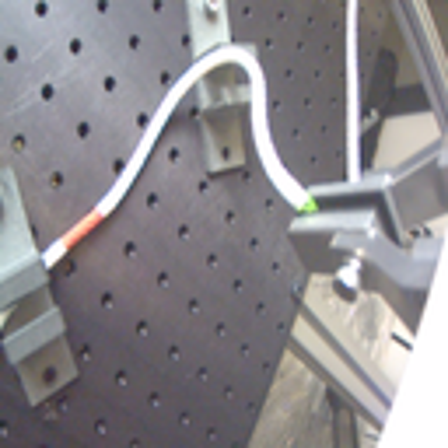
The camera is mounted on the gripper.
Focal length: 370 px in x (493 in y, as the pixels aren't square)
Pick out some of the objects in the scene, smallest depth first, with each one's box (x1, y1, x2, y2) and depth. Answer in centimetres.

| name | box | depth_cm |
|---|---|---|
| gray metal bracket | [0, 168, 77, 406] | 14.2 |
| gray metal bracket | [186, 0, 248, 175] | 20.0 |

